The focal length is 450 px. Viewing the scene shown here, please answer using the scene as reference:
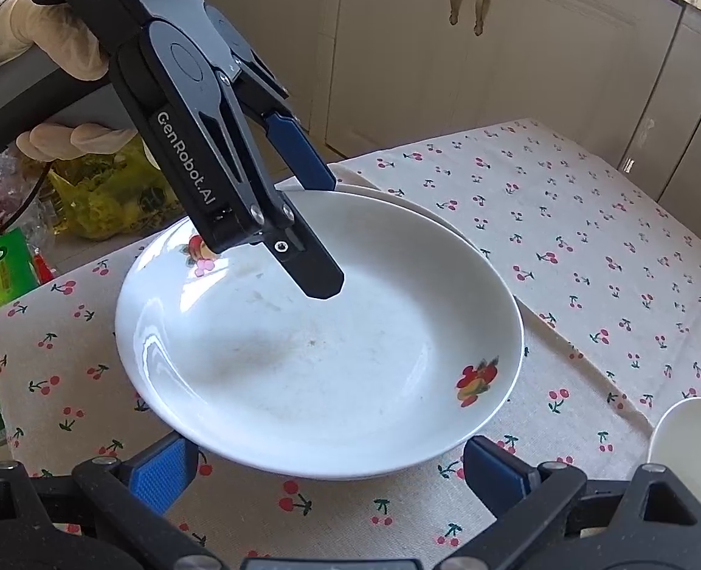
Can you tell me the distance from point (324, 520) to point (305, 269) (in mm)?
104

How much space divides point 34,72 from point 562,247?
0.353 metres

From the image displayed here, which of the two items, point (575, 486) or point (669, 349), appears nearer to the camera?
point (575, 486)

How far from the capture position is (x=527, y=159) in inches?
16.24

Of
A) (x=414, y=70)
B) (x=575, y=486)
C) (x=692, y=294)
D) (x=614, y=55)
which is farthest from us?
(x=414, y=70)

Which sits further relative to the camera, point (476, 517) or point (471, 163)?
point (471, 163)

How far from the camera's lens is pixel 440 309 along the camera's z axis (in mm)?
184

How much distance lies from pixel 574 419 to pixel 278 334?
0.166 metres

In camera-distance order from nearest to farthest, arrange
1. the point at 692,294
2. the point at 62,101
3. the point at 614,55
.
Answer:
the point at 62,101 < the point at 692,294 < the point at 614,55

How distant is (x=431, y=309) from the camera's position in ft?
0.610

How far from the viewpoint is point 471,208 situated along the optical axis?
34.1 centimetres

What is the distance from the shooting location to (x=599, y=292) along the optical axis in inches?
11.56

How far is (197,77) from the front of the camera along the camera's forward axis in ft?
0.447

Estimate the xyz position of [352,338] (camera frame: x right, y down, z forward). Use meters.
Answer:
(0.001, 0.021, 0.178)

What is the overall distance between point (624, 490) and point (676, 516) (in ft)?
0.048

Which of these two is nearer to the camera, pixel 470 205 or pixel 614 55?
pixel 470 205

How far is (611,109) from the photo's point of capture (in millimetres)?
597

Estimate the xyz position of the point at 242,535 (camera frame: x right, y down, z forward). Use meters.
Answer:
(-0.044, 0.102, 0.162)

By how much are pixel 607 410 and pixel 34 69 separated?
337 mm

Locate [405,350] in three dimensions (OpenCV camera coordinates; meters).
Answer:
(0.022, 0.025, 0.175)

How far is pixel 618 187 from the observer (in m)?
0.411

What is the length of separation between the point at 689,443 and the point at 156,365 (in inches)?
9.75

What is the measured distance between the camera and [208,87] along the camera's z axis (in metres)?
0.141
